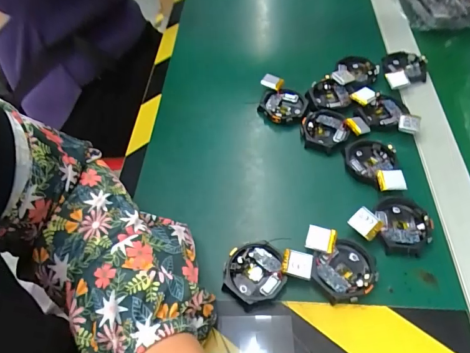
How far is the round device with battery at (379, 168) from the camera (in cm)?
35.9
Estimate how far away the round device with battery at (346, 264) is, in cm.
29.8
